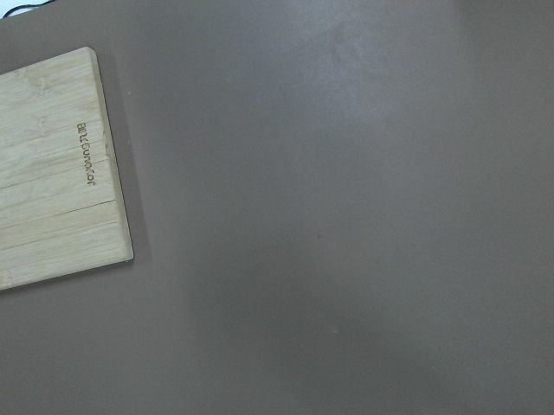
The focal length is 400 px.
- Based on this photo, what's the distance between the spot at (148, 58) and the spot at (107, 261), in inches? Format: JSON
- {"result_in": 9.0}
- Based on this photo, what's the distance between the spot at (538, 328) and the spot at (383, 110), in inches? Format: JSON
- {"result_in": 9.9}
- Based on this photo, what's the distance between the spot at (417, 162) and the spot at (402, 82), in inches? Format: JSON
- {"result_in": 3.2}
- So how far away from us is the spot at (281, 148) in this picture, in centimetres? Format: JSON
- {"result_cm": 41.6}
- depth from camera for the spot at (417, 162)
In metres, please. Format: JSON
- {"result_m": 0.394}
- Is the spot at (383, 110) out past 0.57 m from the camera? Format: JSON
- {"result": false}
